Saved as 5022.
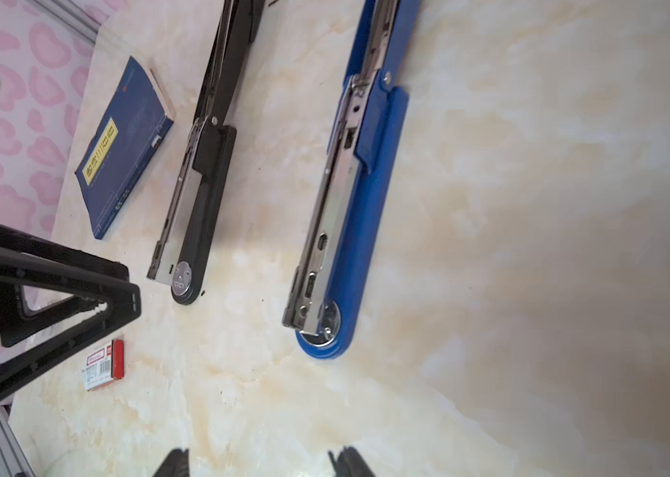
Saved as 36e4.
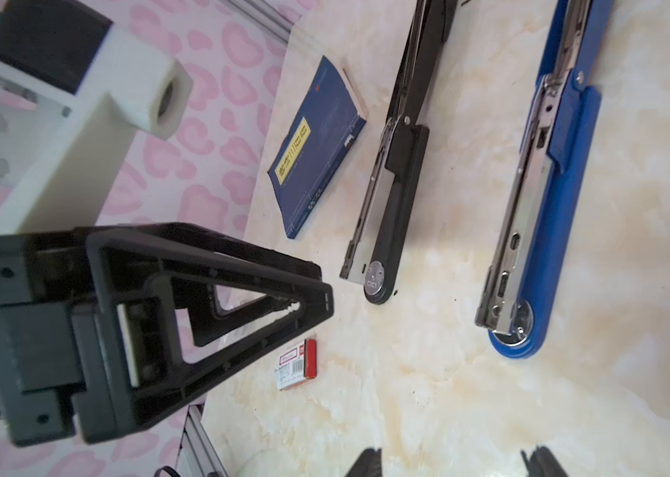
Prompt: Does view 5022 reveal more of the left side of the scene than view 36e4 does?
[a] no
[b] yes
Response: a

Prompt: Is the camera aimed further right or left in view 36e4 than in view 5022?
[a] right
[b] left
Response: b

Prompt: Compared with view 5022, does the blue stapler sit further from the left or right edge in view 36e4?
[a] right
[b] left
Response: b

